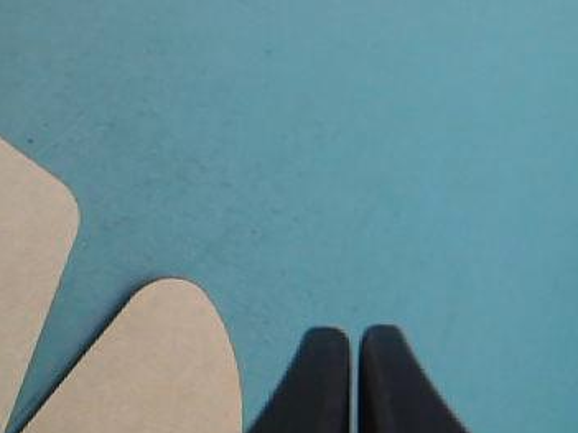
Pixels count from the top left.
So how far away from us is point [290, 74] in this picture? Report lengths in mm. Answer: 407 mm
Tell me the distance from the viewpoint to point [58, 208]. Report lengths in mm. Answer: 363 mm
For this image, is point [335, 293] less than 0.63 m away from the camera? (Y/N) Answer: Y
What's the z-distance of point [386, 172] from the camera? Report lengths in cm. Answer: 42.8 cm
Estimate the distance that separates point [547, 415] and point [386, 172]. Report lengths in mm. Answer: 170 mm
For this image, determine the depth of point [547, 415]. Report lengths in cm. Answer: 46.1 cm
